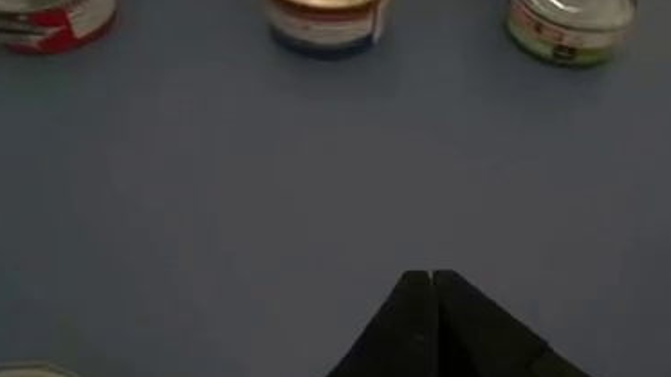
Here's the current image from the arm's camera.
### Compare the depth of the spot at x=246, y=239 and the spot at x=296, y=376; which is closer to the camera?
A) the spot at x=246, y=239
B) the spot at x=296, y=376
B

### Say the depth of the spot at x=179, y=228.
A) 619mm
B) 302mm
B

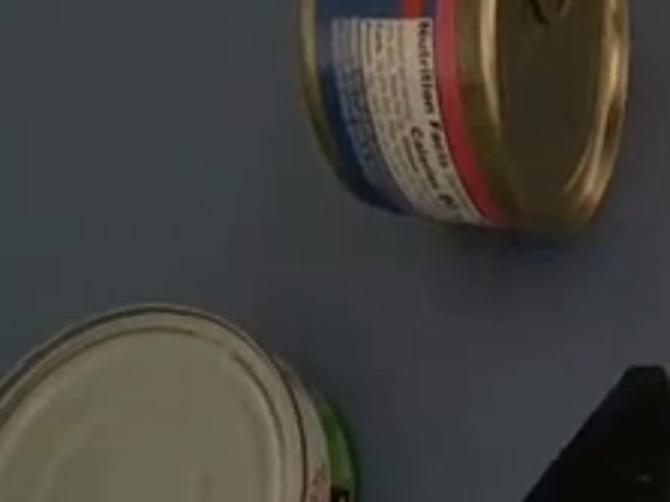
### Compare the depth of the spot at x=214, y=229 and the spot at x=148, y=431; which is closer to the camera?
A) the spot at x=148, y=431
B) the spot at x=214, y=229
A

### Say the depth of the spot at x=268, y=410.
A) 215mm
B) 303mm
A

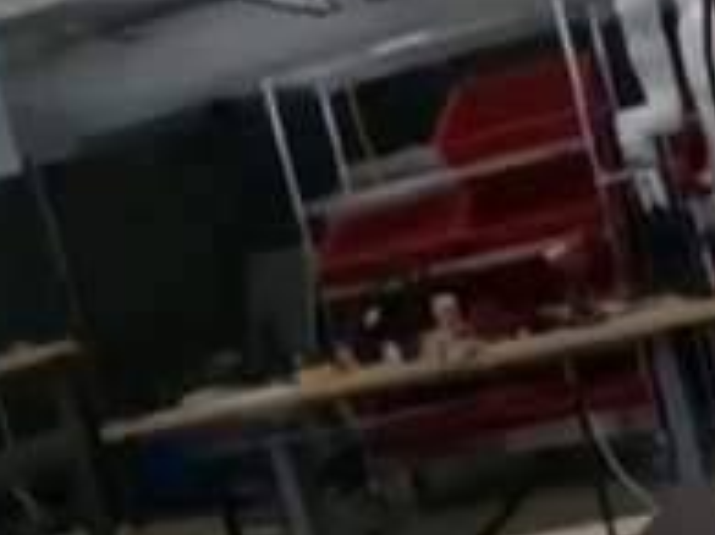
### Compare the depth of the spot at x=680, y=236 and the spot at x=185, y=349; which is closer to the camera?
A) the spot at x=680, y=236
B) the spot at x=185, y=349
A

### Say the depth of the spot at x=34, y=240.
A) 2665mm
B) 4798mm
B

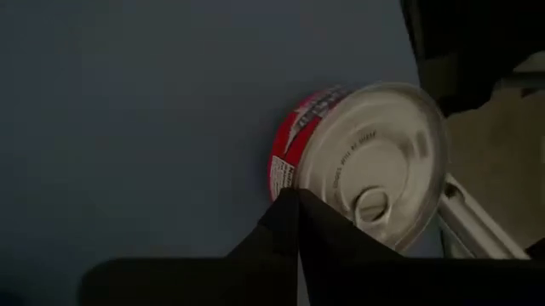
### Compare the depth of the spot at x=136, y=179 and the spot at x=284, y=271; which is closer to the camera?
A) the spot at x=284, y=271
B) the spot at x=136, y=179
A

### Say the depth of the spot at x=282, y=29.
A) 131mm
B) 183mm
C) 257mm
A

